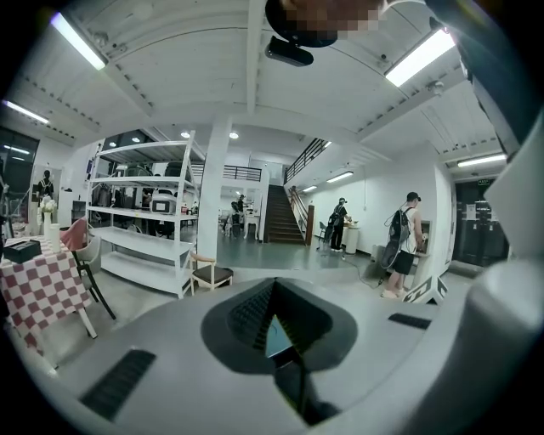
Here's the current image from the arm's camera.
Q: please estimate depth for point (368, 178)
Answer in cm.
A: The range from the camera to point (368, 178) is 291.0 cm.
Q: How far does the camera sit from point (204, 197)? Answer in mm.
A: Point (204, 197) appears at a camera distance of 1582 mm.
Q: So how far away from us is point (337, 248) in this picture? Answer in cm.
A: The distance from the camera to point (337, 248) is 318.0 cm.
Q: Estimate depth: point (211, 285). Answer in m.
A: The range from the camera to point (211, 285) is 1.110 m.
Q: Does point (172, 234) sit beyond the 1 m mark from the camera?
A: Yes
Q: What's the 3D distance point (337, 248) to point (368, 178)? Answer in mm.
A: Taking depth into account, point (337, 248) and point (368, 178) are 2075 mm apart.
